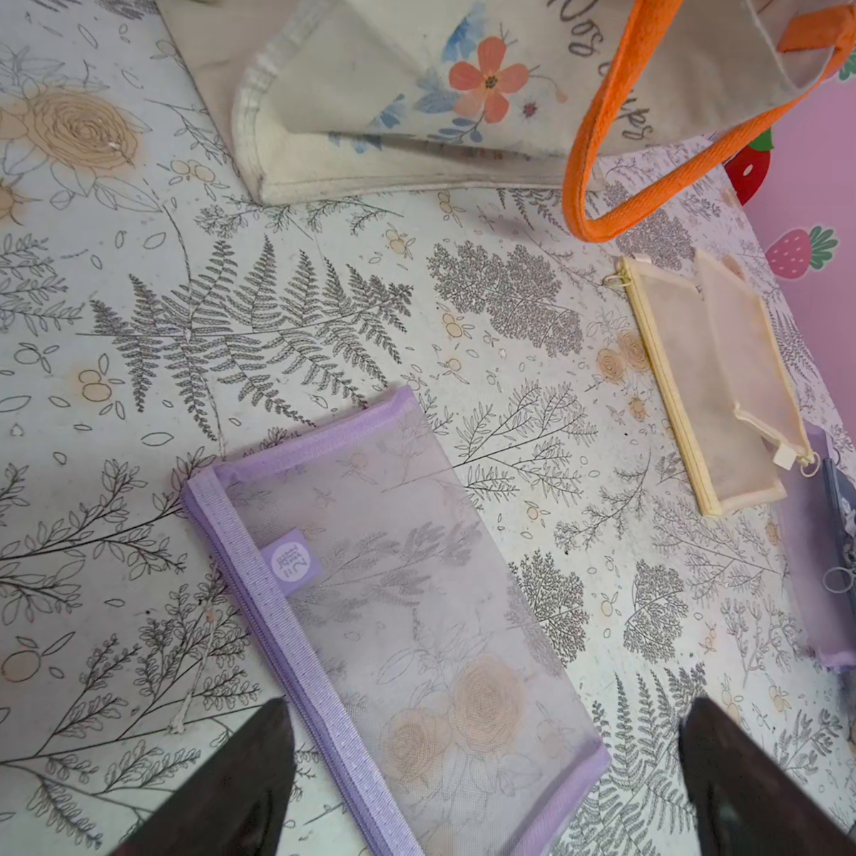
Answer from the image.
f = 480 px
Question: How far above or below the gripper's pointing line does the orange handle sit in the in-hand camera? Round it. Write numbers in words.
Answer: up sixteen centimetres

Question: Gripper needs to face the canvas bag at 357,96. What's the shift across and up/down? Round it. Write numbers in words.
Answer: left seven centimetres / up thirteen centimetres

Question: Along the approach axis, how far is the canvas bag at 357,96 ahead of the jaws? Round it. Write numbers in words.
Answer: twenty-three centimetres

